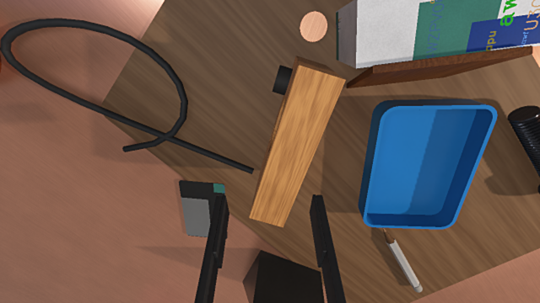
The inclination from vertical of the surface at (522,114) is 0 degrees.
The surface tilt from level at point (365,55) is 0 degrees.
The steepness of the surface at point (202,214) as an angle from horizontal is 0 degrees.
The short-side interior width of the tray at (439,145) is 8.4 centimetres.
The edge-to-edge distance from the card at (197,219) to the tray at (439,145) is 15.1 centimetres.
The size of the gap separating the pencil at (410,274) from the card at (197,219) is 18.4 centimetres.
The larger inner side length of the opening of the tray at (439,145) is 12.5 centimetres.
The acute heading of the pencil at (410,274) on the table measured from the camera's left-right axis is 57 degrees.
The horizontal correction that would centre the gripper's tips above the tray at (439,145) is 13.7 centimetres.
